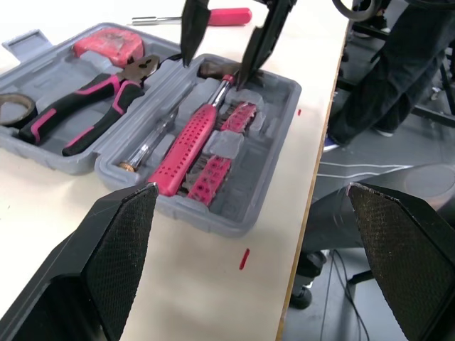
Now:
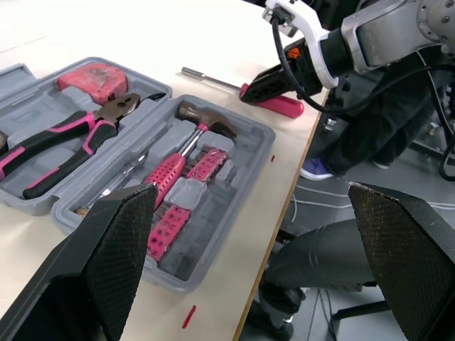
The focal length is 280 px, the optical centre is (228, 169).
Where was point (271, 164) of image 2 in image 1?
[299, 118]
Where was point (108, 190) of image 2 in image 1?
[146, 146]
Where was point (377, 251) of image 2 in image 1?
on the gripper
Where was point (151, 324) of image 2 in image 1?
[210, 266]
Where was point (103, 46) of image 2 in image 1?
[111, 14]
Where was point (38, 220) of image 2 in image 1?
[81, 178]
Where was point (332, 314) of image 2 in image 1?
[347, 279]
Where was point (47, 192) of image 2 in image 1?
[87, 149]
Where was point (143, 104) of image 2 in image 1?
[164, 64]
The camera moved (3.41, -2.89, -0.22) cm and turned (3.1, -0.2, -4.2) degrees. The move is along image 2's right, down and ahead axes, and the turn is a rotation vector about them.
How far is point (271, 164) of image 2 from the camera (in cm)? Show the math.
Same point in image 1: (299, 118)
Lens distortion: small
With the camera's turn undone = (299, 118) rotated by (-3.1, 0.2, 4.2) degrees = (302, 139)
Shift in x = 302 - 271 = 31 px
Pixels from centre = 302 - 228 = 74 px
Depth = (focal length * move right - pixels from centre * move ahead) / shift = (280 * 3.41 - 74 * (-0.22)) / 31 = (954.8 - (-16.28)) / 31 = 971.08 / 31 = 31.3 cm
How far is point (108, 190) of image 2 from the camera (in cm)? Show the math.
Same point in image 1: (146, 146)
Lens distortion: small
With the camera's turn undone = (146, 146) rotated by (-3.1, 0.2, 4.2) degrees = (149, 155)
Shift in x = 149 - 108 = 41 px
Pixels from centre = 149 - 228 = -79 px
Depth = (focal length * move right - pixels from centre * move ahead) / shift = (280 * 3.41 - (-79) * (-0.22)) / 41 = (954.8 - 17.38) / 41 = 937.42 / 41 = 22.9 cm
